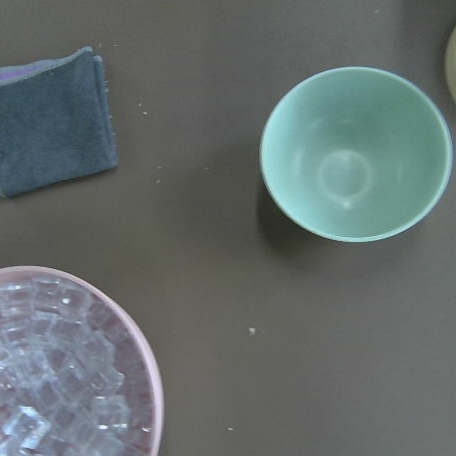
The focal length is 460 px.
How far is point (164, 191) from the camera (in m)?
0.42
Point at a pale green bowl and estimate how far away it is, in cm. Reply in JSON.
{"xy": [358, 148], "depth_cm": 38.4}
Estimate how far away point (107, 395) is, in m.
0.34
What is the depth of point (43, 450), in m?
0.36
